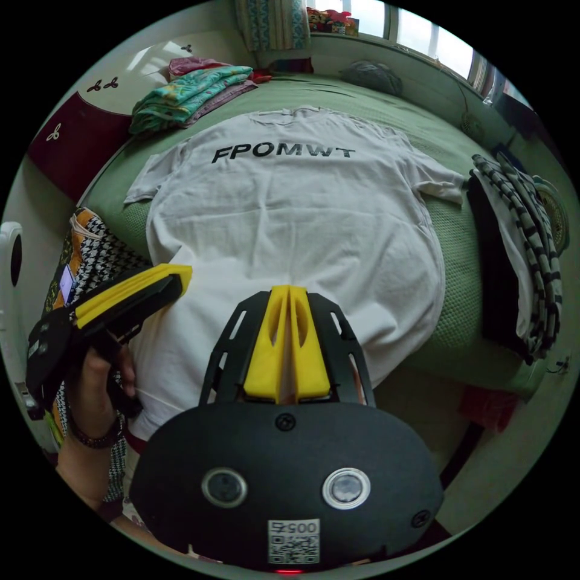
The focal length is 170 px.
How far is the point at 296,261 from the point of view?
0.198 m

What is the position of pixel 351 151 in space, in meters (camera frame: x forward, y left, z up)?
(0.230, -0.110, 0.258)

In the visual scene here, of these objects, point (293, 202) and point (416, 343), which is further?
point (293, 202)

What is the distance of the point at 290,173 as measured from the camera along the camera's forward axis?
0.743 ft

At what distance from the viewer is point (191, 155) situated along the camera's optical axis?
0.262 meters

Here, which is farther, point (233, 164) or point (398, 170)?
point (233, 164)

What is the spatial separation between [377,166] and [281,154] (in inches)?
6.55

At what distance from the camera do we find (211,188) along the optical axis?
234 mm

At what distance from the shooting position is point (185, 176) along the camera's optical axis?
249 mm

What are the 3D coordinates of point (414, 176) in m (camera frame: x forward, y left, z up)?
(0.201, -0.211, 0.200)

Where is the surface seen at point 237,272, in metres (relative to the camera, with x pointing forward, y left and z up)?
(0.200, 0.066, 0.027)

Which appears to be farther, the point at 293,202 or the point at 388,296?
the point at 293,202

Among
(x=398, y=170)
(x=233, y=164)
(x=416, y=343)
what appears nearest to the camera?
(x=416, y=343)

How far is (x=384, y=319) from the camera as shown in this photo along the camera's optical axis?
167 millimetres

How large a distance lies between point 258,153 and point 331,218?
19.4 cm

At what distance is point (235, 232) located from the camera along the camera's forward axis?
0.215 metres

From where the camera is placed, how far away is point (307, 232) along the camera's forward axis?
203mm

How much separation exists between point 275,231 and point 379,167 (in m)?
0.213

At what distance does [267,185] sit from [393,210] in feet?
0.618

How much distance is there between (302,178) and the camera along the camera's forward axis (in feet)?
0.729

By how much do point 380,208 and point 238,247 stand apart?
8.01 inches

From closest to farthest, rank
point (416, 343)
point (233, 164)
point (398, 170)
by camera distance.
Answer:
point (416, 343) → point (398, 170) → point (233, 164)

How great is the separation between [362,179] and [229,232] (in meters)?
0.218
